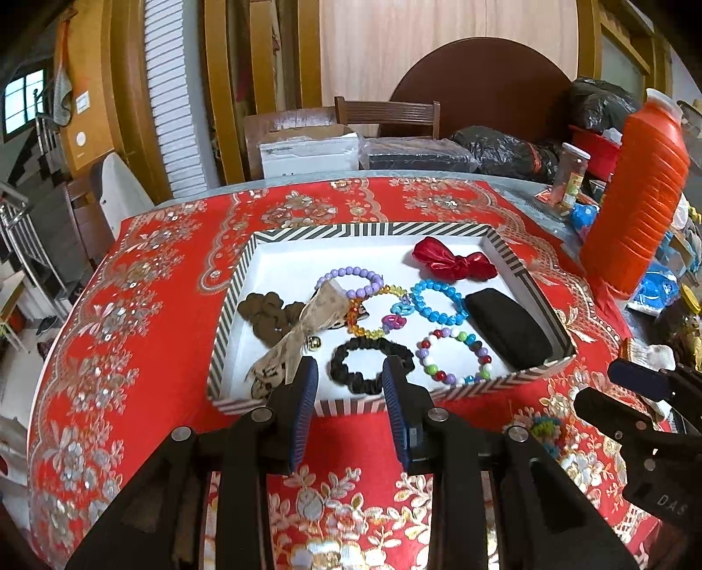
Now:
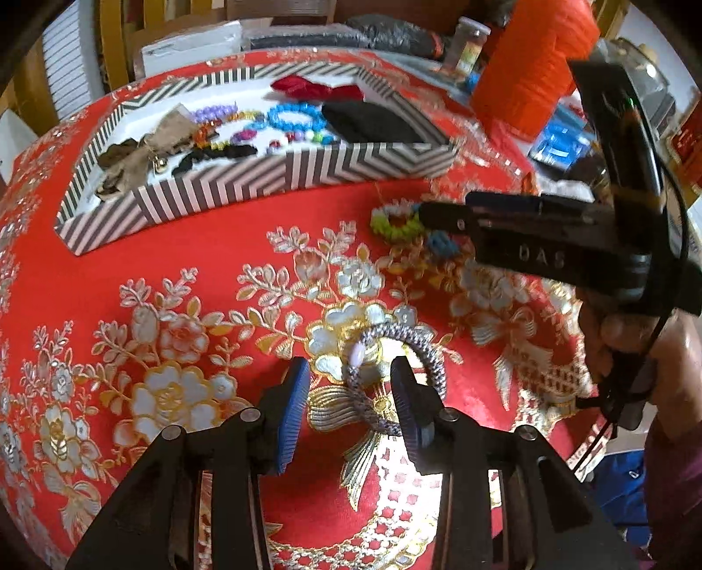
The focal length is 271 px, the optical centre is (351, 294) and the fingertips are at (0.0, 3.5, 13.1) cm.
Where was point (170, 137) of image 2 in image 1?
[324, 316]
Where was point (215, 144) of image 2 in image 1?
[369, 331]
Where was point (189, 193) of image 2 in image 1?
[359, 407]
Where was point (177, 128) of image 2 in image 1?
[330, 306]
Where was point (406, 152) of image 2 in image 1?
[538, 370]
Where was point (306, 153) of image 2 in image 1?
[464, 386]
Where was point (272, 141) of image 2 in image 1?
[423, 341]
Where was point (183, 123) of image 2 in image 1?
[336, 300]
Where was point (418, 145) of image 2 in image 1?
[548, 361]
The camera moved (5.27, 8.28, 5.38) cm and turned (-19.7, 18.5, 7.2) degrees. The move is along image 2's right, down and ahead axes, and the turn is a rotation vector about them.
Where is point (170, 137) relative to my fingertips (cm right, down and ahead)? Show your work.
Same point in image 1: (324, 316)
Lens distortion: too large to triangulate
Estimated depth ≈ 16.0 cm
Right of the camera ≈ -15.2 cm
Down from the camera ≈ -13.2 cm
Offset = (right, down, depth) − fingertips = (-15.2, -13.2, 16.0) − (0.0, 3.5, 13.1) = (-15.2, -16.7, 2.9) cm
Between the fingers? no
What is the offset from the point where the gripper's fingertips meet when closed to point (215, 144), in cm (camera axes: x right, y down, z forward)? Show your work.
Same point in image 1: (369, 331)
Lens distortion: too large to triangulate
Estimated depth ≈ 18.7 cm
Right of the camera ≈ -11.8 cm
Down from the camera ≈ -13.1 cm
Offset = (right, down, depth) − fingertips = (-11.8, -13.1, 18.7) − (0.0, 3.5, 13.1) = (-11.8, -16.6, 5.6) cm
Between the fingers? no
